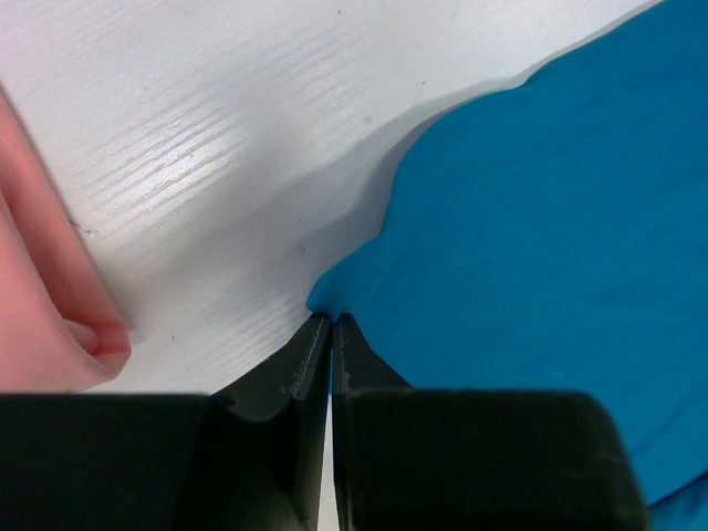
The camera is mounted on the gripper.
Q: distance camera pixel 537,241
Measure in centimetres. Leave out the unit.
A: 20.4
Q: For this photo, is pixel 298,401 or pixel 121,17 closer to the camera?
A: pixel 298,401
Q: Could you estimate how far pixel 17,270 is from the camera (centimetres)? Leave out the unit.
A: 13.8
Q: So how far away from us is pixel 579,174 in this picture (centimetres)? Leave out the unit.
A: 19.7
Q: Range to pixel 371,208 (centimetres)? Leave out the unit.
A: 18.6
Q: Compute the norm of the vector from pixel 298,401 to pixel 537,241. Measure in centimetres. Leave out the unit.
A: 16.7
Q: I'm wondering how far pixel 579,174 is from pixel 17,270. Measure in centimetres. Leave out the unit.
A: 22.6
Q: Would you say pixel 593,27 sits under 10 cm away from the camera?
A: No
